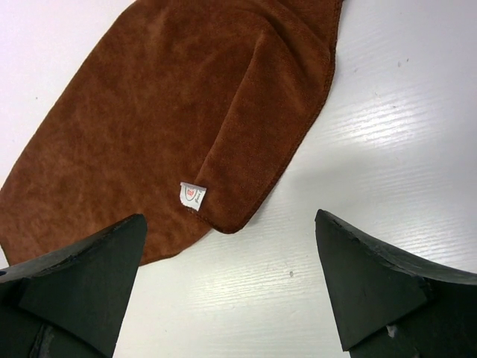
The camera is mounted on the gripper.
Which way is the small white label near (191, 195), left or right of the gripper jaws? Answer in JSON. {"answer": "left"}
From this vantage point, how far off is the small white label near (191, 195) in inches? Answer in JSON. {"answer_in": 11.3}
